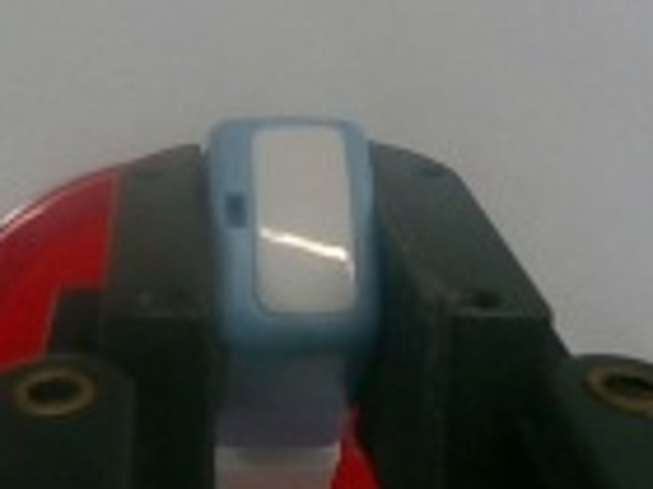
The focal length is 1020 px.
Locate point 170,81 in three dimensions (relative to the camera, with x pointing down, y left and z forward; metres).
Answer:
(-0.031, 0.030, 0.188)

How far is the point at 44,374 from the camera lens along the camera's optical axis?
0.07 m

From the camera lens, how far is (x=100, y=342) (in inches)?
2.91

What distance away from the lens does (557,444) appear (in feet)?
0.23

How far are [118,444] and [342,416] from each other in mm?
36

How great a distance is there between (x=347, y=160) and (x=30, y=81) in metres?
0.11

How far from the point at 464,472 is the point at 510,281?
0.01 metres

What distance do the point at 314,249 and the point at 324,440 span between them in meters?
0.02

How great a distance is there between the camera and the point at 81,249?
0.500 feet

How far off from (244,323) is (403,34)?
12.3cm

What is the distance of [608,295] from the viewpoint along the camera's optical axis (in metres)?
0.17

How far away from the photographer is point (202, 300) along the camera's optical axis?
0.08m

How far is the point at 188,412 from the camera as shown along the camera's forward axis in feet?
0.25

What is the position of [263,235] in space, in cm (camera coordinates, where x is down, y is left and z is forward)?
(-0.1, 0.6, 8.9)

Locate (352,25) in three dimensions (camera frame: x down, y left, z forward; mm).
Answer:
(-43, -4, 199)

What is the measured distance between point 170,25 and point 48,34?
0.02 m

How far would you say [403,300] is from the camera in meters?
0.08

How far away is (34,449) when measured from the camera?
6.3 centimetres
